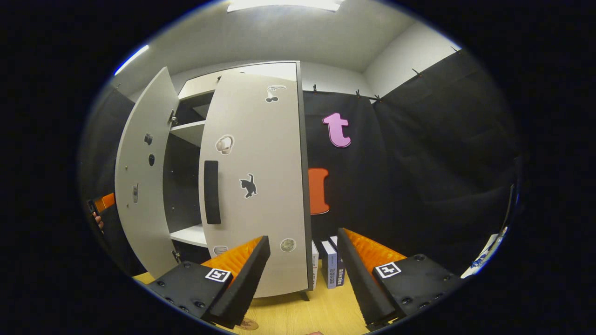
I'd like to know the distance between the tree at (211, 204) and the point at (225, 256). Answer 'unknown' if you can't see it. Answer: unknown
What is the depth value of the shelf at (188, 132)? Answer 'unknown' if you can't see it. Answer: I'd say 45.9 centimeters.
